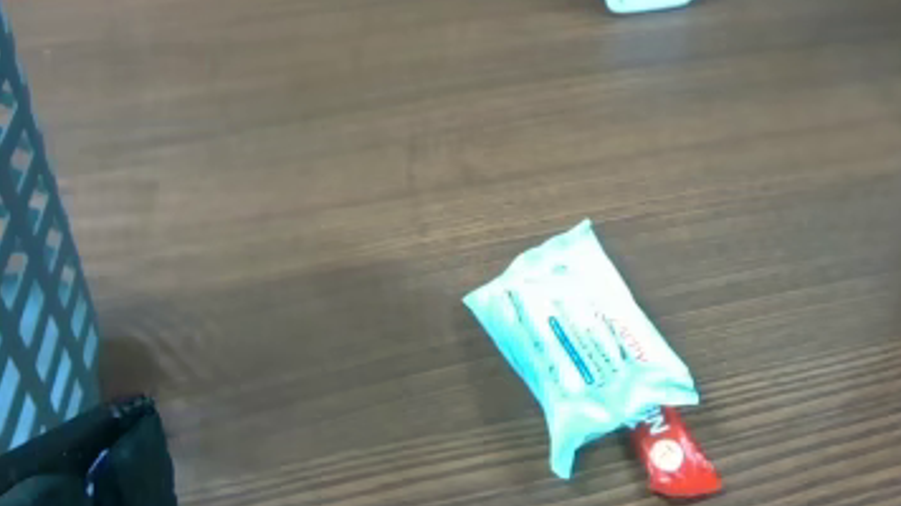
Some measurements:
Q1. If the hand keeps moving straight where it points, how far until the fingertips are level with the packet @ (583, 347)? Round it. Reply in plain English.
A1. In the pointing direction, the distance still to close between the jaws and the packet @ (583, 347) is 0.25 meters.

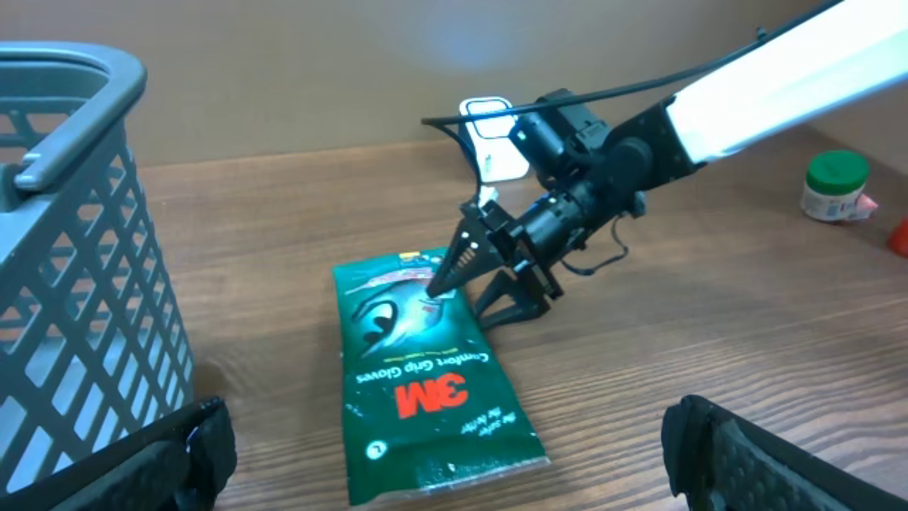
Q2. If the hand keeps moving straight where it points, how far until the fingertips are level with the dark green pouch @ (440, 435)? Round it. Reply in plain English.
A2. In the pointing direction, the distance still to close between the jaws and the dark green pouch @ (440, 435) is 0.18 meters.

